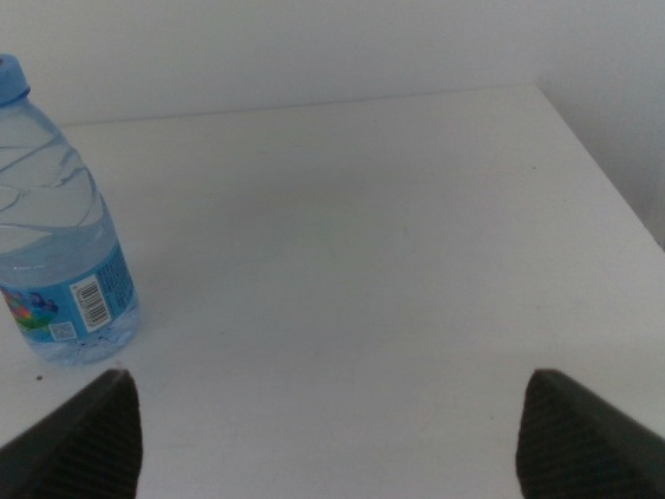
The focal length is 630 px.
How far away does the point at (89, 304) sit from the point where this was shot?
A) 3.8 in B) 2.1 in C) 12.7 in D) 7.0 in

C) 12.7 in

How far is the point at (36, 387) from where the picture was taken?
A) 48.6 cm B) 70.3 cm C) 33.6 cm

C) 33.6 cm

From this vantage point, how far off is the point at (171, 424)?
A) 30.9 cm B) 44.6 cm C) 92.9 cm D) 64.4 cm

A) 30.9 cm

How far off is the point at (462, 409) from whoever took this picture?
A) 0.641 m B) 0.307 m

B) 0.307 m

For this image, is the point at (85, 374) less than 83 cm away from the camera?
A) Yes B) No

A) Yes

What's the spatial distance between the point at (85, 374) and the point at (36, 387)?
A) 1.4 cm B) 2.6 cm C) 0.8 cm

B) 2.6 cm

